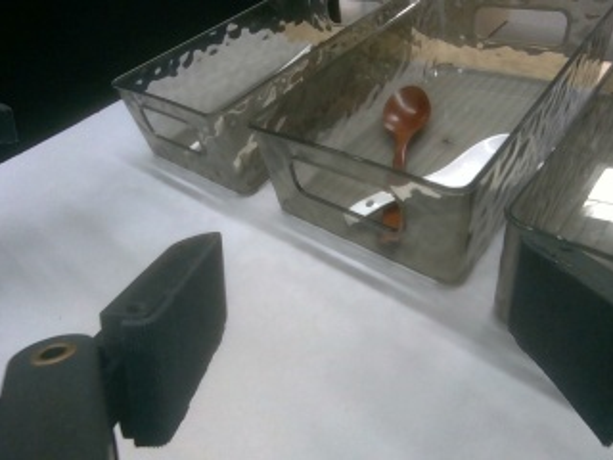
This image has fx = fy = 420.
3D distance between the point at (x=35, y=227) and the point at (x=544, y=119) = 41.0 cm
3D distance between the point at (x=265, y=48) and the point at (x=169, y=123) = 19.6 cm
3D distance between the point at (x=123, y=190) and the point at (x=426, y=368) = 31.1 cm
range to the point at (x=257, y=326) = 25.2 cm
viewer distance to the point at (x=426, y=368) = 21.1 cm
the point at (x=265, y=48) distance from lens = 49.0 cm
